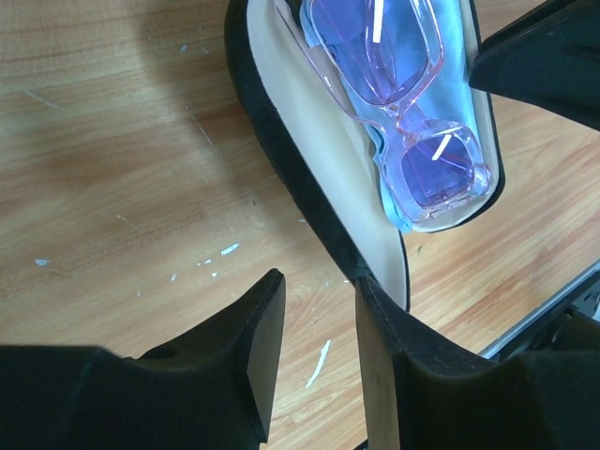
(1) The spot at pixel (186, 217) and the spot at pixel (267, 390): which is further from the camera?
Solution: The spot at pixel (186, 217)
(2) dist the spot at pixel (320, 218) to the spot at pixel (7, 133)?
Solution: 10.2 centimeters
(3) distance camera the spot at pixel (435, 49)
Solution: 15.0 centimeters
(4) Based on this photo, what's the distance between the spot at pixel (526, 127) and the spot at pixel (389, 209)?
Solution: 15.2 centimeters
